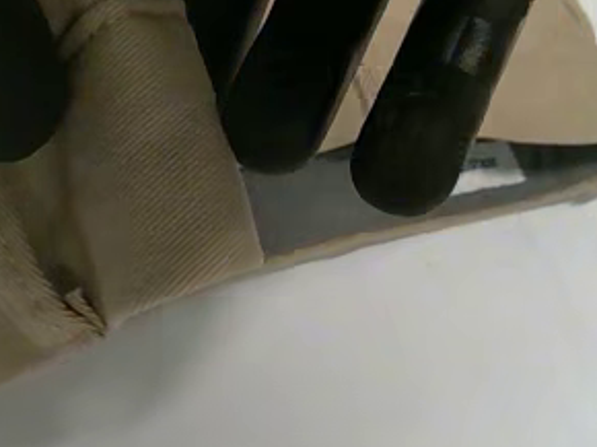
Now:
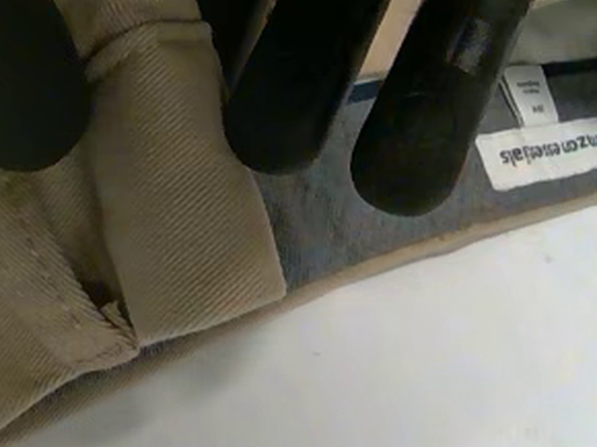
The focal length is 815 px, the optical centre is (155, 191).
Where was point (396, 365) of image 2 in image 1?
[280, 356]
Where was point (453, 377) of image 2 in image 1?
[331, 368]
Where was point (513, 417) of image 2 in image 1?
[381, 404]
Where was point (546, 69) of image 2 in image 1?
hidden
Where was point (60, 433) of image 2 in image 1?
out of view
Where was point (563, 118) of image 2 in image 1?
hidden
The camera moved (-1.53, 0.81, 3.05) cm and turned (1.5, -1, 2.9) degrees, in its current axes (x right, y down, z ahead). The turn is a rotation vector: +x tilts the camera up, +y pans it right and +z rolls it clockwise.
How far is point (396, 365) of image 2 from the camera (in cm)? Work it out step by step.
Same point in image 1: (280, 356)
Lens distortion: small
Corrected for the turn = (280, 356) rotated by (-1.5, 1, -2.9) degrees = (304, 372)
Parallax in x = 304 - 396 = -92 px
Pixels from centre = 304 - 155 = 149 px
Depth = (focal length * move right - pixels from centre * move ahead) / parallax = (815 * (-1.53) - 149 * 3.05) / (-92) = (-1246.95 - 454.45) / (-92) = -1701.4 / (-92) = 18.5 cm
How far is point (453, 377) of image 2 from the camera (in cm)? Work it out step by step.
Same point in image 1: (331, 368)
Lens distortion: small
Corrected for the turn = (331, 368) rotated by (-1.5, 1, -2.9) degrees = (356, 382)
Parallax in x = 356 - 453 = -97 px
Pixels from centre = 356 - 155 = 201 px
Depth = (focal length * move right - pixels from centre * move ahead) / parallax = (815 * (-1.53) - 201 * 3.05) / (-97) = (-1246.95 - 613.05) / (-97) = -1860 / (-97) = 19.2 cm
